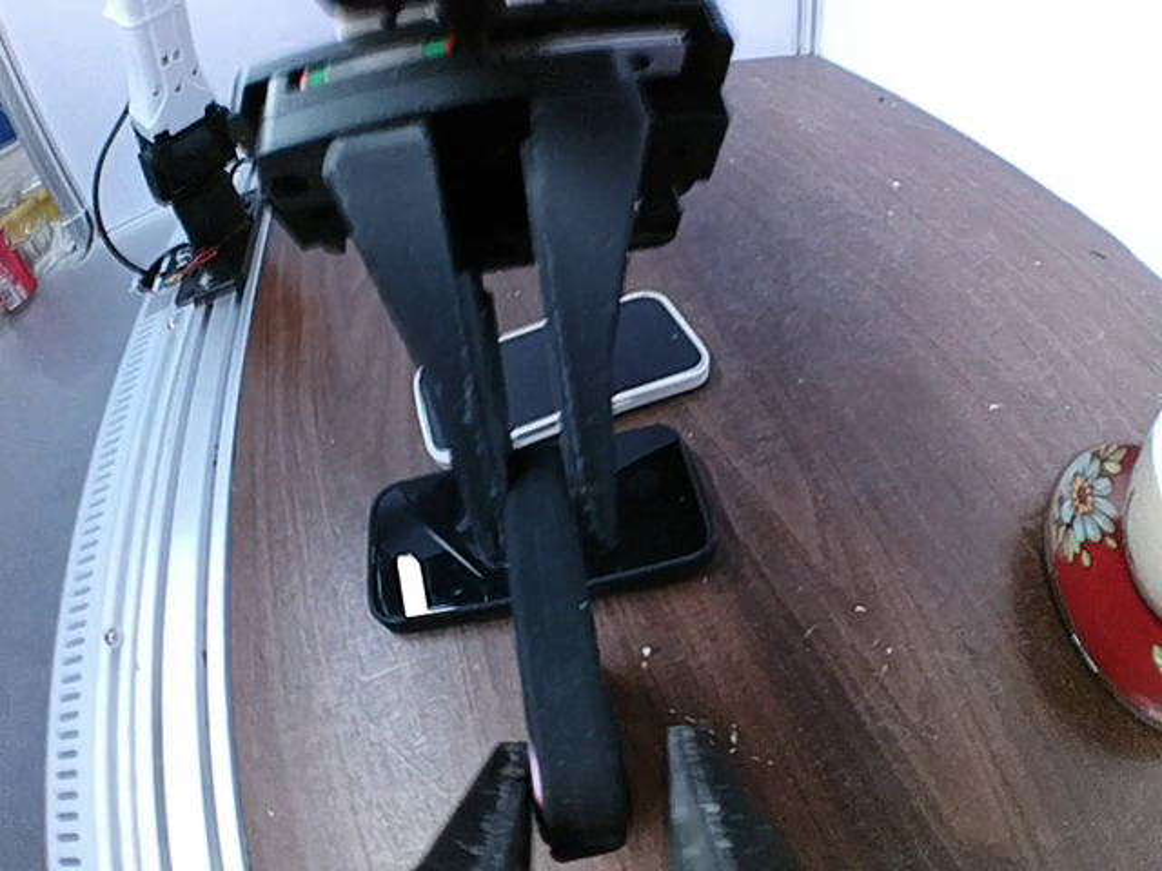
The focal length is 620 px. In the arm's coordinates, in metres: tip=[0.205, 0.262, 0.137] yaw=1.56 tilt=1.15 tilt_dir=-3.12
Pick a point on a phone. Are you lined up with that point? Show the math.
Phone: pixel (659, 352)
Spot straight below the gripper: (599, 760)
Gap right in the image ≈ 0.026 m
Gap up in the image ≈ 0.224 m
Image right, in the arm's axes = (cos(yaw), sin(yaw)) = (cos(1.56), sin(1.56)) = (0.011, 1.000)
Image up, in the arm's axes = (-sin(yaw), cos(yaw)) = (-1.000, 0.011)
Move = gap right * image right + gap up * image up = 0.026 * (0.011, 1.000) + 0.224 * (-1.000, 0.011) = (-0.224, 0.028) m
Target = tip + move = (0.205, 0.262) + (-0.224, 0.028) = (-0.019, 0.290) m
Distance to move = sqrt((-0.224)^2 + 0.028^2) = 0.226 m
Lined up (within 0.02 m)? 0.226 >= 0.02, so no
